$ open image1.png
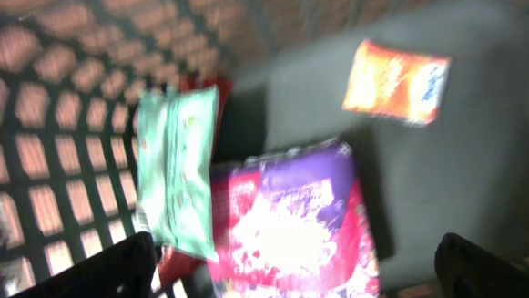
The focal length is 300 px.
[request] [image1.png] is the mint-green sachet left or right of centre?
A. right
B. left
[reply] B.
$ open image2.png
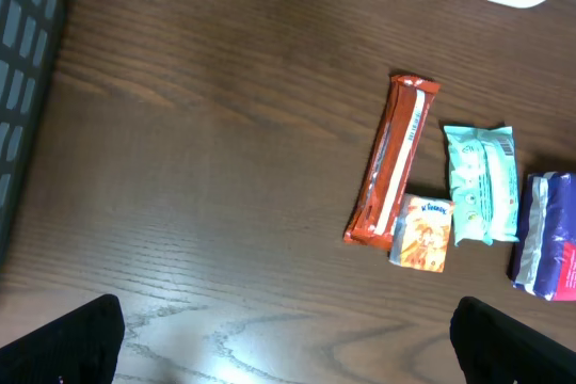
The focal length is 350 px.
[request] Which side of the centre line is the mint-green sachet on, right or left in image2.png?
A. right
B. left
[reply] A.
